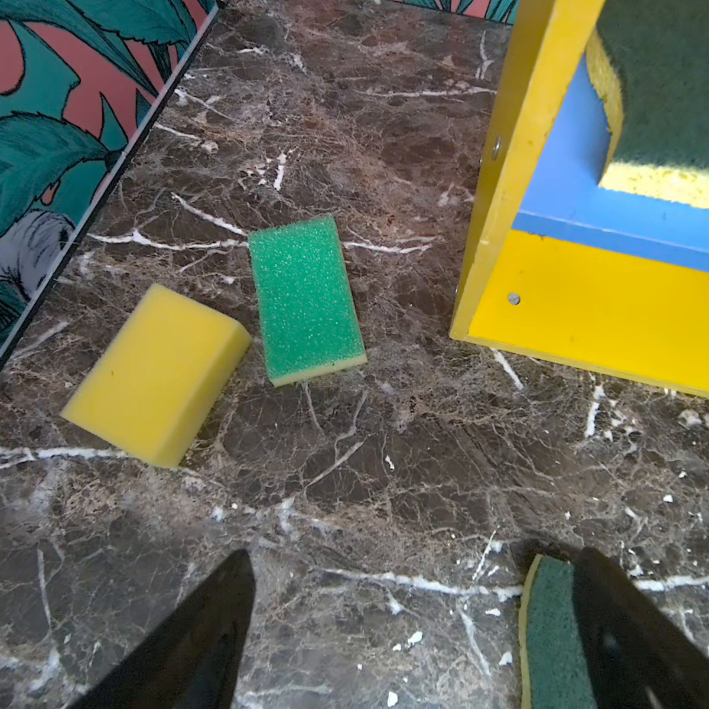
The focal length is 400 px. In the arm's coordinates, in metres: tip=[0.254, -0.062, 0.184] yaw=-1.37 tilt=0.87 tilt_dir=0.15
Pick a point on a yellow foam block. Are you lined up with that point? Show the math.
Yellow foam block: at (143, 400)
Where the gripper would land if it went straight down: (389, 542)
Error right in the picture ≈ -0.158 m
Error up in the picture ≈ 0.080 m
Picture right, in the arm's axes = (cos(yaw), sin(yaw)) = (cos(-1.37), sin(-1.37)) = (0.199, -0.980)
Picture up, in the arm's axes = (-sin(yaw), cos(yaw)) = (0.980, 0.199)
Move = error right · picture right + error up · picture up = -0.158 · (0.199, -0.980) + 0.080 · (0.980, 0.199) = (0.047, 0.171) m
Target = tip + move = (0.254, -0.062) + (0.047, 0.171) = (0.301, 0.109) m
Length of the move = √(0.047² + 0.171²) = 0.177 m
Lined up (within 0.02 m)? 0.177 ≥ 0.02, so no
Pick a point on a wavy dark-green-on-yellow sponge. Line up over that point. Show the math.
Wavy dark-green-on-yellow sponge: at (675, 65)
Where the gripper would land if it went straight down: (389, 542)
Error right in the picture ≈ 0.121 m
Error up in the picture ≈ 0.182 m
Picture right, in the arm's axes = (cos(yaw), sin(yaw)) = (cos(-1.37), sin(-1.37)) = (0.199, -0.980)
Picture up, in the arm's axes = (-sin(yaw), cos(yaw)) = (0.980, 0.199)
Move = error right · picture right + error up · picture up = 0.121 · (0.199, -0.980) + 0.182 · (0.980, 0.199) = (0.202, -0.082) m
Target = tip + move = (0.254, -0.062) + (0.202, -0.082) = (0.456, -0.144) m
Length of the move = √(0.202² + (-0.082)²) = 0.218 m
Already lined up (within 0.02 m)? 0.218 ≥ 0.02, so no
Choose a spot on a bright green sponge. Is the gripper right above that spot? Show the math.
Bright green sponge: at (309, 321)
Where the gripper would land if it went straight down: (389, 542)
Error right in the picture ≈ -0.059 m
Error up in the picture ≈ 0.137 m
Picture right, in the arm's axes = (cos(yaw), sin(yaw)) = (cos(-1.37), sin(-1.37)) = (0.199, -0.980)
Picture up, in the arm's axes = (-sin(yaw), cos(yaw)) = (0.980, 0.199)
Move = error right · picture right + error up · picture up = -0.059 · (0.199, -0.980) + 0.137 · (0.980, 0.199) = (0.123, 0.085) m
Target = tip + move = (0.254, -0.062) + (0.123, 0.085) = (0.377, 0.023) m
Length of the move = √(0.123² + 0.085²) = 0.150 m
Lined up (within 0.02 m)? 0.150 ≥ 0.02, so no
